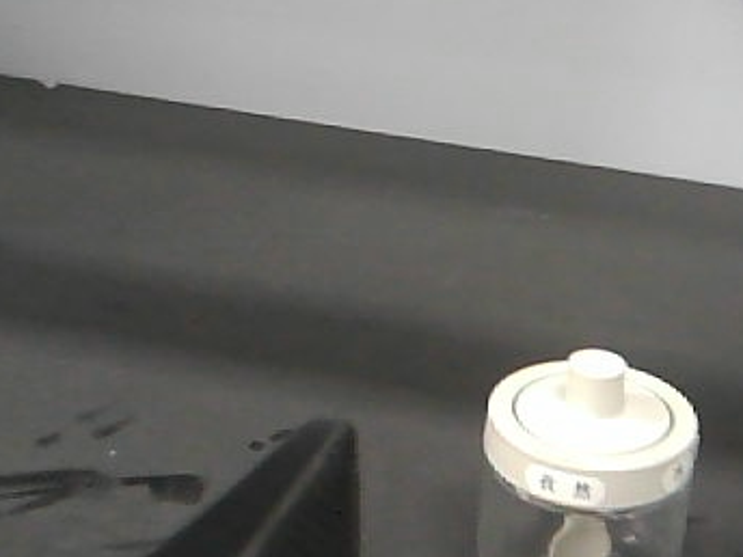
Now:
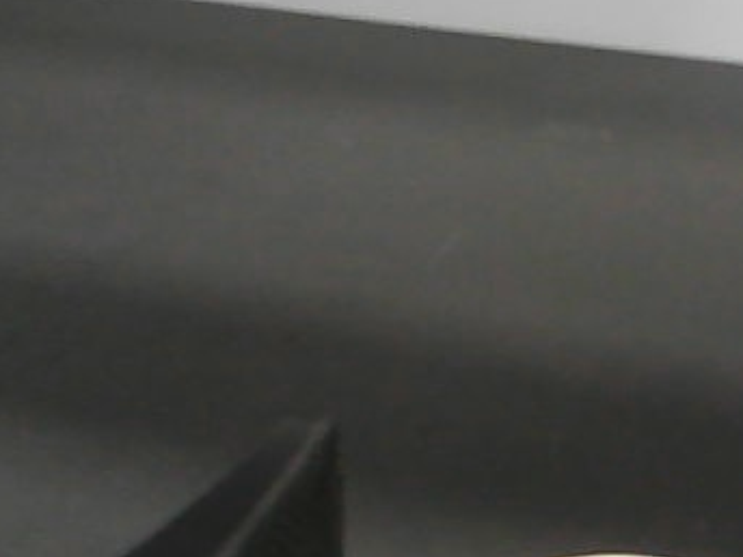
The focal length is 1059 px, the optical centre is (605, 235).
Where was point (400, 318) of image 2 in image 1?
[425, 317]
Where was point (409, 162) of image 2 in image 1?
[411, 229]
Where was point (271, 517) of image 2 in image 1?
on the gripper
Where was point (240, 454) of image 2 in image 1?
[348, 379]
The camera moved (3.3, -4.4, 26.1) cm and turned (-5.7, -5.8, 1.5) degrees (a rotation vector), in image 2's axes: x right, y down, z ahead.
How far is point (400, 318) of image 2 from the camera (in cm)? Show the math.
Match in image 1: (425, 317)
Lens distortion: small
Without the rotation = (425, 317) rotated by (5.7, 5.8, -1.5) degrees = (535, 214)
Shift in x = 535 - 400 = 135 px
Pixels from centre = 535 - 605 = -70 px
Depth = (focal length * move right - pixels from centre * move ahead) / shift = (1059 * 3.3 - (-70) * 26.1) / 135 = (3494.7 - (-1827)) / 135 = 5321.7 / 135 = 39.4 cm
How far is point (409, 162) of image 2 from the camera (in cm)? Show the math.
Match in image 1: (411, 229)
Lens distortion: small
Without the rotation = (411, 229) rotated by (5.7, 5.8, -1.5) degrees = (518, 128)
Shift in x = 518 - 409 = 109 px
Pixels from centre = 518 - 605 = -87 px
Depth = (focal length * move right - pixels from centre * move ahead) / shift = (1059 * 3.3 - (-87) * 26.1) / 109 = (3494.7 - (-2270.7)) / 109 = 5765.4 / 109 = 52.9 cm
